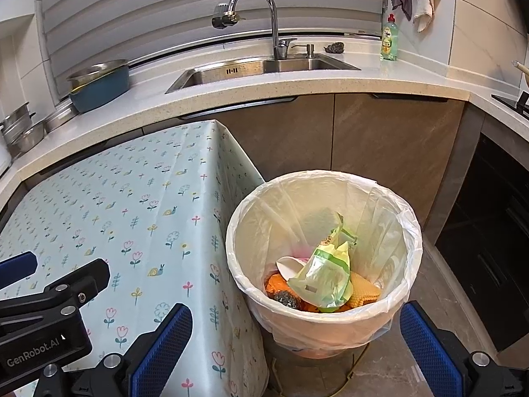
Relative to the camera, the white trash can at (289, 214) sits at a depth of 43 centimeters.
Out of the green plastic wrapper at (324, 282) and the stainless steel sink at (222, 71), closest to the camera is the green plastic wrapper.
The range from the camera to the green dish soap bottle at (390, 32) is 77 centimeters.
